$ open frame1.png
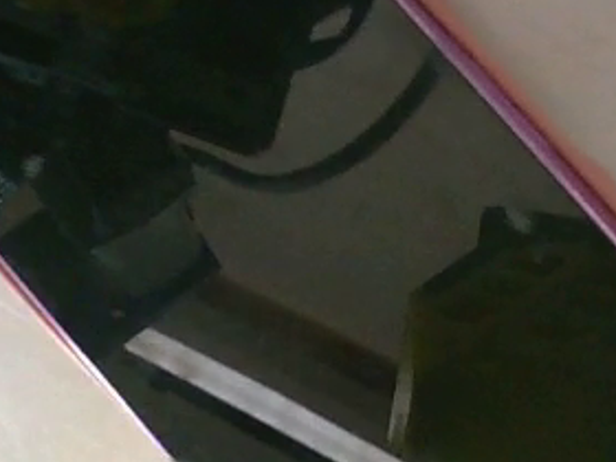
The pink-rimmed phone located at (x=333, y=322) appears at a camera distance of 5.0 inches.
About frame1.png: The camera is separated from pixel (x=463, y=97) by 4.6 inches.
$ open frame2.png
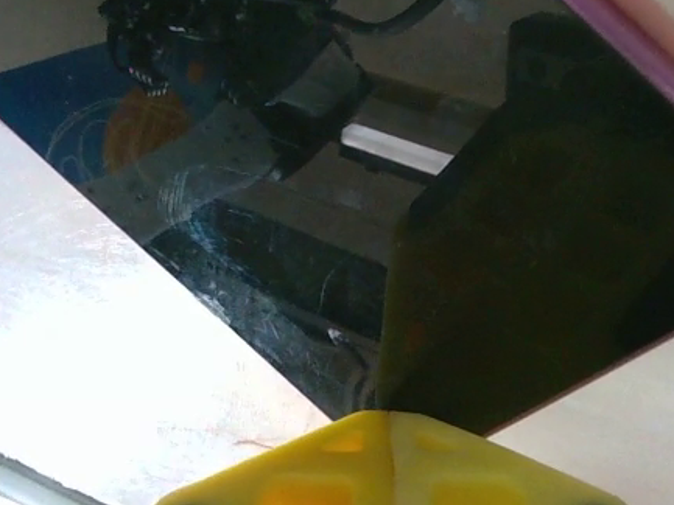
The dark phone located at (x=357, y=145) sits 3.0 inches from the camera.
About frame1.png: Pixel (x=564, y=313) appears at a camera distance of 4.6 inches.
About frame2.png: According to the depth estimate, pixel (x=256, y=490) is 2.8 inches from the camera.
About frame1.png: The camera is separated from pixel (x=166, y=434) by 5.6 inches.
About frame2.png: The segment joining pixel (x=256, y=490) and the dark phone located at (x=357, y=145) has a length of 1.7 inches.
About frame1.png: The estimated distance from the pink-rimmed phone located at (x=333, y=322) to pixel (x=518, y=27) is 1.8 inches.
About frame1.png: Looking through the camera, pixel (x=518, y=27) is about 4.6 inches away.
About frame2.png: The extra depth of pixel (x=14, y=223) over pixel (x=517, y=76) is 2.5 inches.
